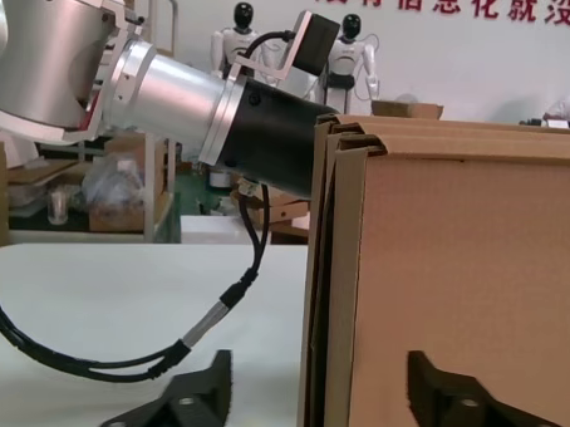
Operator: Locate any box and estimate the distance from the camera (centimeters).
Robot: [497, 305], 22.7cm
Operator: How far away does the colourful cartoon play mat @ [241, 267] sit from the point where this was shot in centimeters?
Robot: I don't see a colourful cartoon play mat.
